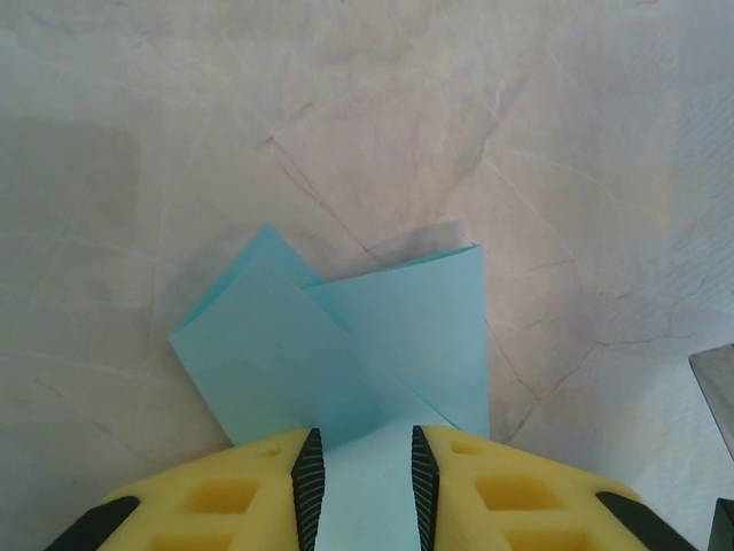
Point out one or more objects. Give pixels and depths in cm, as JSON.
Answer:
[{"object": "part-folded paper", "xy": [344, 356], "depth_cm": 9.3}]

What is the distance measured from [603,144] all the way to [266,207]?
0.117 m

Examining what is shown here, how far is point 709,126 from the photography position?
0.189m

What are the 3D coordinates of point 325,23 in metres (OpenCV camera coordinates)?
(-0.007, -0.047, 0.082)

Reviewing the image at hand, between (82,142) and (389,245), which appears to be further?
(389,245)

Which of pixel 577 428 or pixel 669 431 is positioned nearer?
pixel 577 428

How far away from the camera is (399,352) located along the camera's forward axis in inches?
4.06

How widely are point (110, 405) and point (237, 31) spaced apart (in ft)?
0.210

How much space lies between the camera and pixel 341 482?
0.327 ft

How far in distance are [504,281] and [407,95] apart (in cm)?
5.7

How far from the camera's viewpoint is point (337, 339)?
0.092 meters

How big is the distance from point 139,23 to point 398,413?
90 mm

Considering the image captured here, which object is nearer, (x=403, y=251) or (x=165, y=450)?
(x=165, y=450)

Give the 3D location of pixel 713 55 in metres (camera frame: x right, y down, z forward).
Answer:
(0.143, -0.090, 0.181)

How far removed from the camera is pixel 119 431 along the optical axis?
2.85 inches

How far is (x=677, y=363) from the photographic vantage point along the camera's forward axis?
0.206 metres

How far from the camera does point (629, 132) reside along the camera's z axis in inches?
5.96

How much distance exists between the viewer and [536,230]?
0.129m
